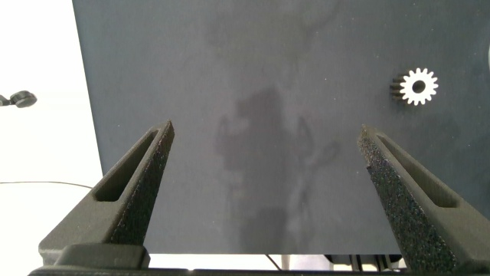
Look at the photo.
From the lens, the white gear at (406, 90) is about 11 in away.
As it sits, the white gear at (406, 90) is 1 in tall.
